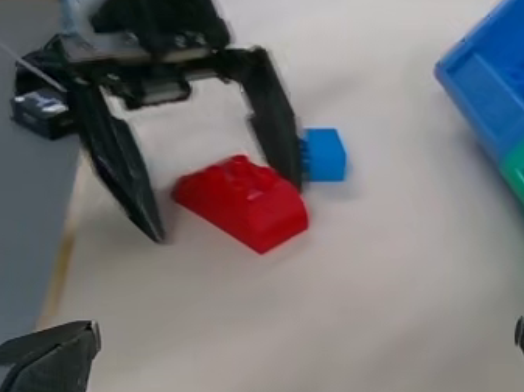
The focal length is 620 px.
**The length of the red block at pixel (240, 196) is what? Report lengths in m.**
About 0.052 m.

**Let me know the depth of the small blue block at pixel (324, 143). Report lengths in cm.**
I'd estimate 31.1 cm.

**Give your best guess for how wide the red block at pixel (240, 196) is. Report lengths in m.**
roughly 0.032 m

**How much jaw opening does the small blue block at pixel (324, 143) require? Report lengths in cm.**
I'd estimate 2.0 cm.

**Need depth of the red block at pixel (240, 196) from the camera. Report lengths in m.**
It's roughly 0.262 m from the lens.

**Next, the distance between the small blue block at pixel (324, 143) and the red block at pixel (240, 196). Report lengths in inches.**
Just about 2.8 in.

